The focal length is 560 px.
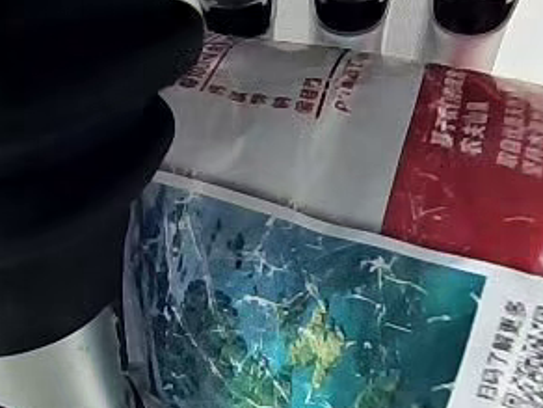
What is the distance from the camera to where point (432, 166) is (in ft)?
0.290

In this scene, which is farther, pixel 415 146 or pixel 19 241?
pixel 415 146

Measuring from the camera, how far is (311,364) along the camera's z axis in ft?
0.273

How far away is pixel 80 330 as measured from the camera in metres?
0.073

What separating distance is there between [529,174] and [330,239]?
0.031 m

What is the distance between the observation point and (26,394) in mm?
74

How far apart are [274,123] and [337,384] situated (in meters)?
0.042

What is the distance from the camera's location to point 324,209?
87 millimetres

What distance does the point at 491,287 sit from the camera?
0.080 metres

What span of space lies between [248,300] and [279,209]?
0.015 metres

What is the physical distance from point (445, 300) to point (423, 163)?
0.022m

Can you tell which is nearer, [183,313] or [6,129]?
[6,129]

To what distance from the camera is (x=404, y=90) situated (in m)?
0.096

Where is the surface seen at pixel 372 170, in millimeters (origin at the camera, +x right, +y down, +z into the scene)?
(16, -5, 89)

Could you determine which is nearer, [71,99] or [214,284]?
[71,99]

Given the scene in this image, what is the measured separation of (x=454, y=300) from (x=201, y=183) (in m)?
0.042

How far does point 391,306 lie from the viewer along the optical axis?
0.082 m

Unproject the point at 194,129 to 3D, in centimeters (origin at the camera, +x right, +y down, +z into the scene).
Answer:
(-1.3, -1.2, 9.4)

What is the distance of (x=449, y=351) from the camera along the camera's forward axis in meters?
0.079

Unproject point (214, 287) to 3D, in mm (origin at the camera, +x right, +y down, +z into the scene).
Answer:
(-9, 13, 87)

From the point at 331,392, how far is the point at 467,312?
0.023 m
